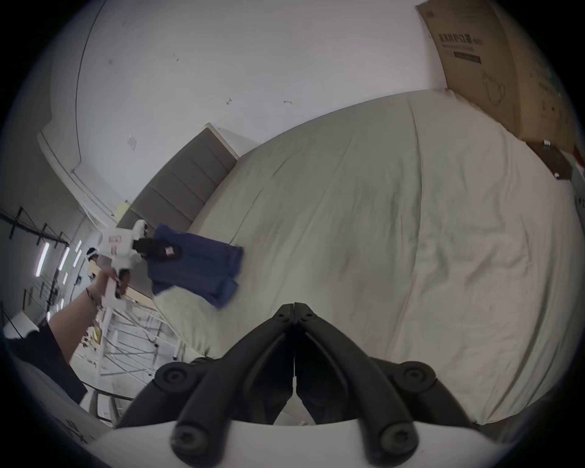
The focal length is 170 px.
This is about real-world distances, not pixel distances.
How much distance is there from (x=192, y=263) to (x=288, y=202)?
289mm

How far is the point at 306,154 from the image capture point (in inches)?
23.55

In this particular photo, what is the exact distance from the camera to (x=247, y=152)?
47.64 inches

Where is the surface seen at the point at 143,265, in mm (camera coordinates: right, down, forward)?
(-739, 154, 637)

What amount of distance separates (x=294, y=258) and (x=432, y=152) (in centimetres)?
41.2

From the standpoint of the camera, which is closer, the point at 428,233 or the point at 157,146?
the point at 428,233

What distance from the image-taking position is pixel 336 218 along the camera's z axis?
0.342 metres

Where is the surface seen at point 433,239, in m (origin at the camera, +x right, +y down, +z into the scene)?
(0.218, 0.009, 0.211)

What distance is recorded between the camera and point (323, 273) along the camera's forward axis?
0.943 ft

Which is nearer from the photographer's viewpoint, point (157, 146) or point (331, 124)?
point (331, 124)

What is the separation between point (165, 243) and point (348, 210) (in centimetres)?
39.3

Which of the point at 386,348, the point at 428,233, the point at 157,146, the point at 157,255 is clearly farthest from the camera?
the point at 157,146

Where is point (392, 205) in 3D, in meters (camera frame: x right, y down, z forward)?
(0.187, -0.053, 0.286)

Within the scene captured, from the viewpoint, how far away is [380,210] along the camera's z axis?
295 mm

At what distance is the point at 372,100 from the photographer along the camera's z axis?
2.187ft

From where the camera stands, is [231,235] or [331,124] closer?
[231,235]

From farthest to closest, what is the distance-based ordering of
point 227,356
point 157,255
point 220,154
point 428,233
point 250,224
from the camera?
point 220,154, point 250,224, point 157,255, point 428,233, point 227,356

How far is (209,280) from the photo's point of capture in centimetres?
35.7

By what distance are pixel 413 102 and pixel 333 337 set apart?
0.871 m

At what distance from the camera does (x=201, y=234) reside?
69.1 cm

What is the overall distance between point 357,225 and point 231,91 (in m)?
1.144

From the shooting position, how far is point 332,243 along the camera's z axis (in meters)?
0.312

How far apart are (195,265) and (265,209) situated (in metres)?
0.257
